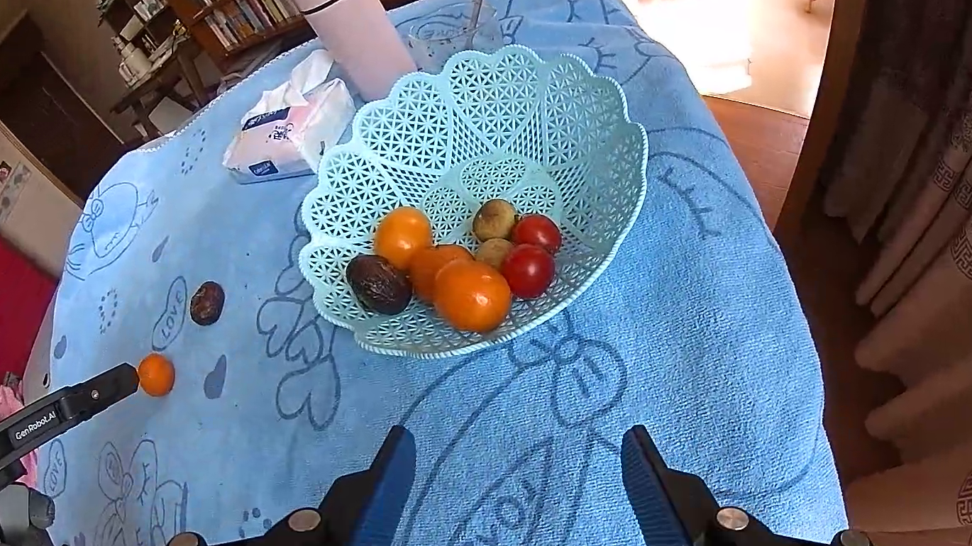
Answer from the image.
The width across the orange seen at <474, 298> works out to 3.8 cm.
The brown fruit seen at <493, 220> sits 24.8 cm from the camera.
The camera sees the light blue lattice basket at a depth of 28.7 cm.
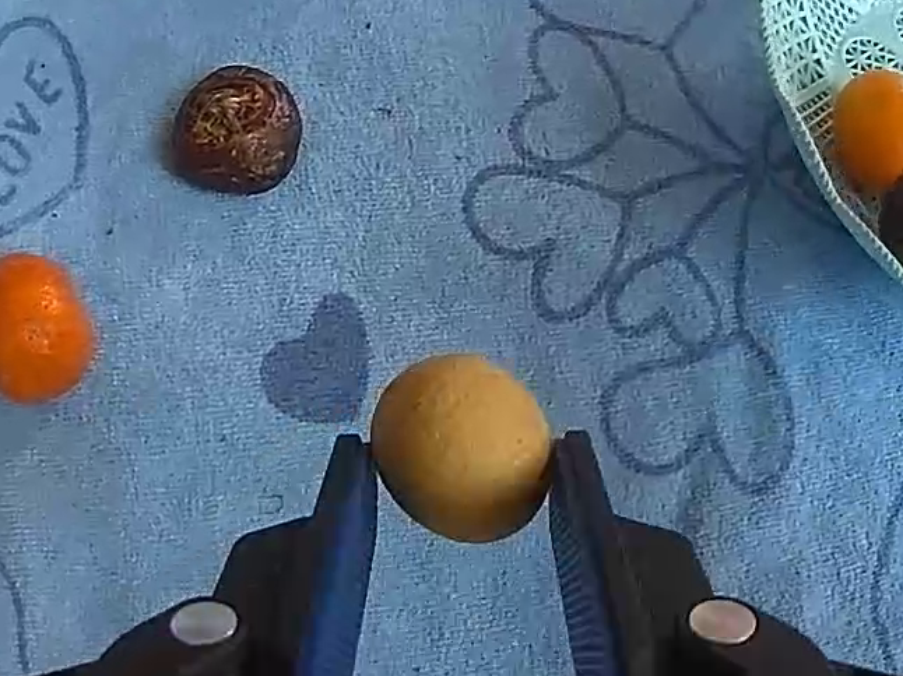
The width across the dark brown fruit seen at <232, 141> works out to 3.8 cm.
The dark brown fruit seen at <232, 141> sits 23.9 cm from the camera.
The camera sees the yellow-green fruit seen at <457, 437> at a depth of 11.0 cm.
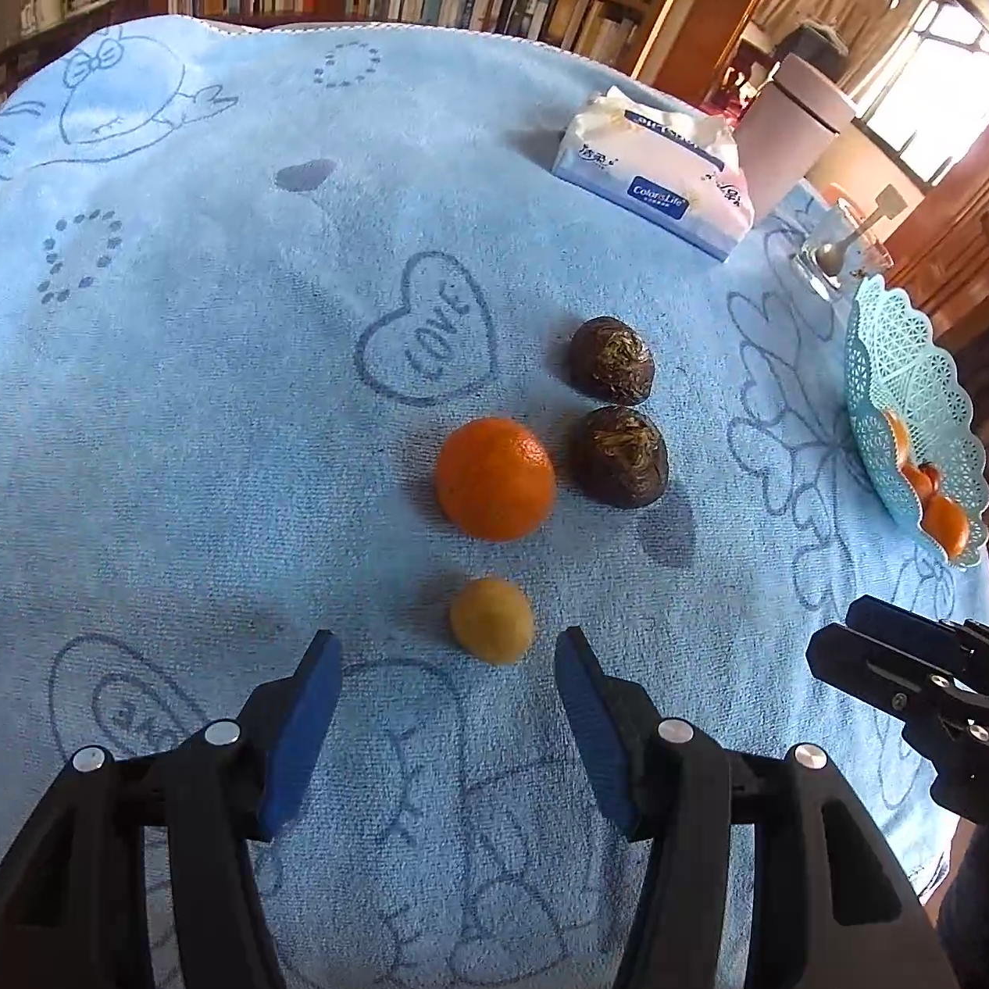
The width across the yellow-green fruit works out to 2.5 cm.
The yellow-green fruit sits 13.9 cm from the camera.
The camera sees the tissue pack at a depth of 20.6 cm.
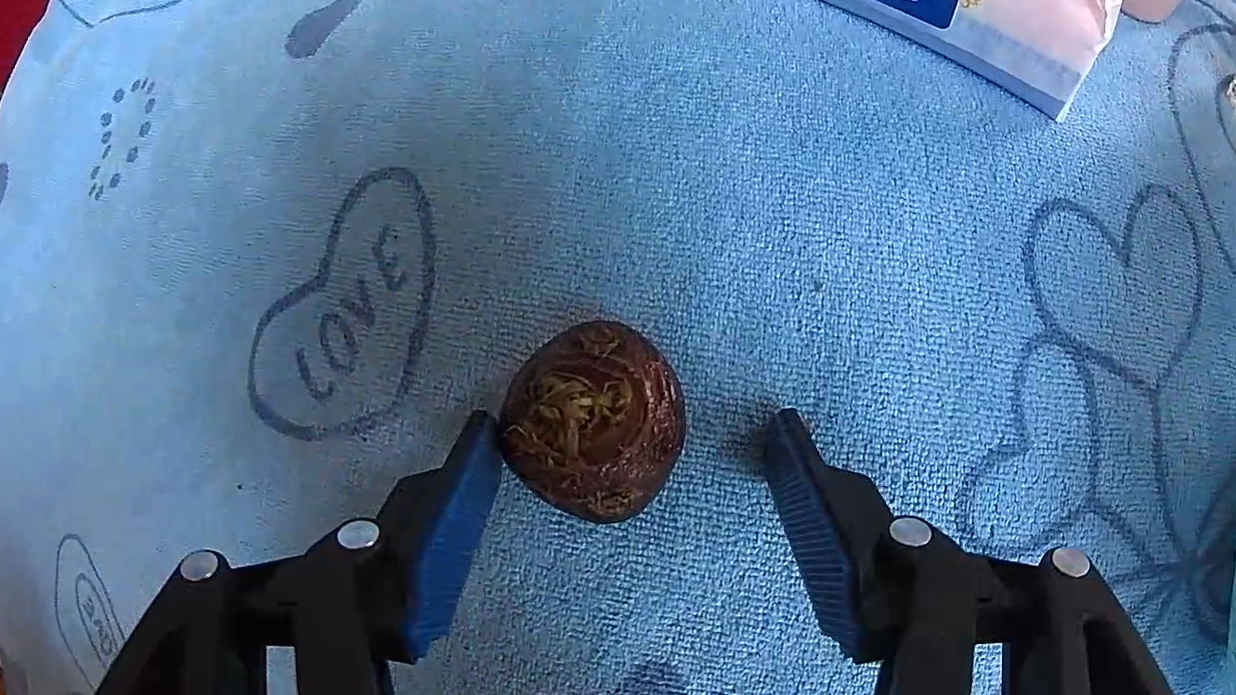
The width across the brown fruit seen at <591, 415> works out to 3.8 cm.
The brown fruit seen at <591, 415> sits 10.7 cm from the camera.
